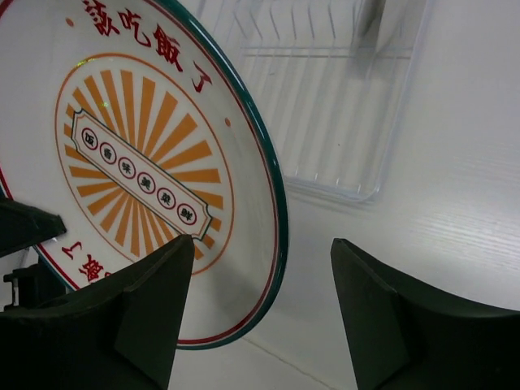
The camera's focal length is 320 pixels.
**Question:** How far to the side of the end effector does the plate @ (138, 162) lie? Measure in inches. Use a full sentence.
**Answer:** Taken left-right from the claw, the plate @ (138, 162) is located 2.5 inches to the left.

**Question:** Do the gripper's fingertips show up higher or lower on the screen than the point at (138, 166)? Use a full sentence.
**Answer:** The gripper's fingertips are lower in the shot.

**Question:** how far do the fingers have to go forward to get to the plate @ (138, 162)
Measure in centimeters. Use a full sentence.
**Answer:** Projected onto the approach axis, the distance from the fingertips to the plate @ (138, 162) comes to 4.4 centimeters.

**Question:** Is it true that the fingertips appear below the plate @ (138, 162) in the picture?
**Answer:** Yes.

